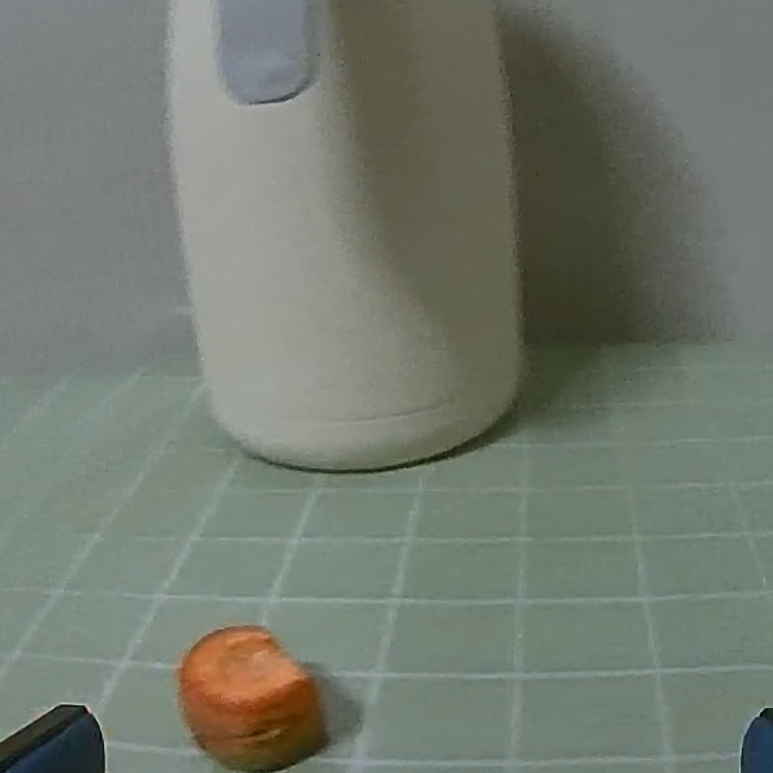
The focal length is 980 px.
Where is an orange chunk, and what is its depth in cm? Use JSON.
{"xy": [249, 699], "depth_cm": 22.0}
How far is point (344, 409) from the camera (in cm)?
34.6
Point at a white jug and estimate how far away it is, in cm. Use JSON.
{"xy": [344, 156], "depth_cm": 30.0}
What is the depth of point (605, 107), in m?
0.431
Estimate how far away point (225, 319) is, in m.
0.349
